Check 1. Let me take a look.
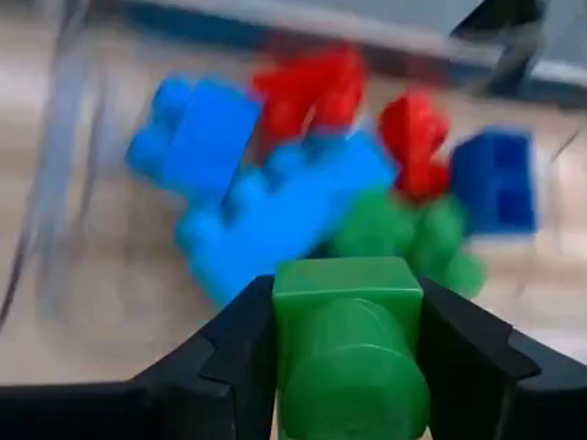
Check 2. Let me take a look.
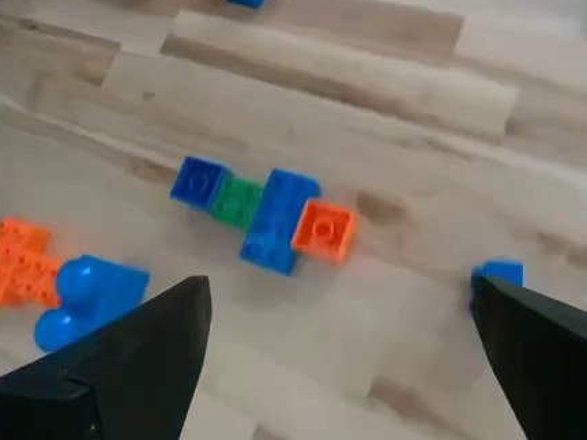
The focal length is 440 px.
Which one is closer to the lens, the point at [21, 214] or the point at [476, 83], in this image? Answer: point at [476, 83]
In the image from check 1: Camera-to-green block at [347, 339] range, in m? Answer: 0.080
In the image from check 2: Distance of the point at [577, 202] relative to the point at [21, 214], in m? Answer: 0.415
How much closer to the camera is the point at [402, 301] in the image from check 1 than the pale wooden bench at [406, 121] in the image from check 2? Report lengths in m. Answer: 0.211
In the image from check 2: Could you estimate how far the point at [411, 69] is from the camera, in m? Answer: 0.311
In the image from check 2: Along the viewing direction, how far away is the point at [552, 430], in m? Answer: 0.078
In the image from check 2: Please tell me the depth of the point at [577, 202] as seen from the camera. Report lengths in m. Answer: 0.262
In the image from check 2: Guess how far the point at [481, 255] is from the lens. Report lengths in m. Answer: 0.270
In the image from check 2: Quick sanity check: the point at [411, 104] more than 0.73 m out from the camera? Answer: No
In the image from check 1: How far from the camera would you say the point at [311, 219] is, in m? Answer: 0.252
